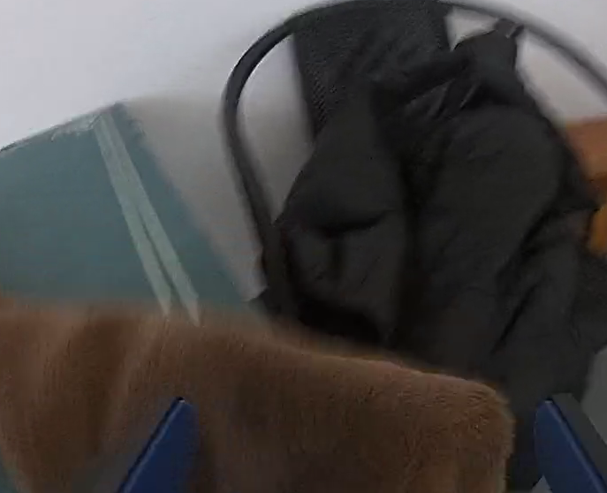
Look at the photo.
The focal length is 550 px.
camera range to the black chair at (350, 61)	30 inches.
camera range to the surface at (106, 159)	21 inches.
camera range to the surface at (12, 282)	15 inches.
